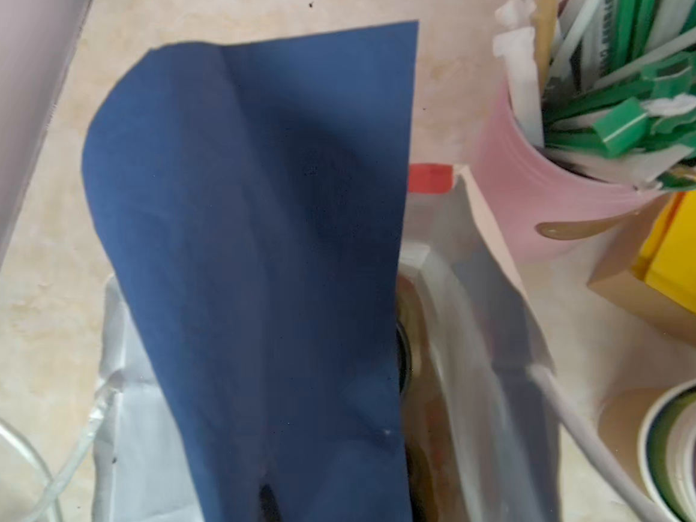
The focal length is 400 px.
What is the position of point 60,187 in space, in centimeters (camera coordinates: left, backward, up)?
(36.9, -45.3, 9.2)

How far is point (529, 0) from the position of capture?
0.667 ft

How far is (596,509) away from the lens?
0.34m

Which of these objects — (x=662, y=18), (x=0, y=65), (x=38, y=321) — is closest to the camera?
(x=662, y=18)

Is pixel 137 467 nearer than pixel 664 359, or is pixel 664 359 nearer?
pixel 137 467

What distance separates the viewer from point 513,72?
21.5 centimetres

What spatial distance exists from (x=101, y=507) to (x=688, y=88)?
0.27 m

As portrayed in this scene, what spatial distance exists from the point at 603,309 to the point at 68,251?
536mm

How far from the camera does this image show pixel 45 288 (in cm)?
42.7

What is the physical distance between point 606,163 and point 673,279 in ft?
0.57

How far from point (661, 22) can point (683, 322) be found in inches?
7.01

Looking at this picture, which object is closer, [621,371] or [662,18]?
[662,18]

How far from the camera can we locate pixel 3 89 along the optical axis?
18.07 inches

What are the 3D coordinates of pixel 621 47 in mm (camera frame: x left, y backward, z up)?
(-134, -255, 102)

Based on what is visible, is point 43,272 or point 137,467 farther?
point 43,272

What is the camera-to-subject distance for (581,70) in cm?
26.7

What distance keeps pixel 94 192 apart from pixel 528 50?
0.20 meters

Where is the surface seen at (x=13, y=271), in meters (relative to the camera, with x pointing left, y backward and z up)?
(0.433, -0.438, -0.011)

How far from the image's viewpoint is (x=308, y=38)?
96mm

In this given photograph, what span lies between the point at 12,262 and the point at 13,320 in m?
0.07

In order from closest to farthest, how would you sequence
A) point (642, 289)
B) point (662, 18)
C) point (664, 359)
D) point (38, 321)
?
point (662, 18), point (642, 289), point (664, 359), point (38, 321)

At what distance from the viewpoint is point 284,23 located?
45.9 centimetres

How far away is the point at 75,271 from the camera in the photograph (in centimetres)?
42.7
